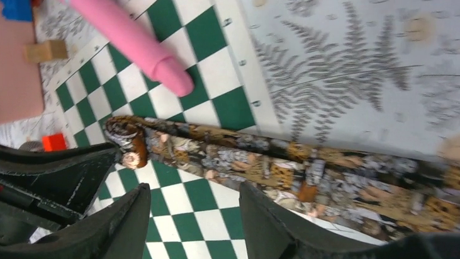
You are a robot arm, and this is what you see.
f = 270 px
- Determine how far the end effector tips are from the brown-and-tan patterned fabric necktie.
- Distance is 14.1 centimetres.
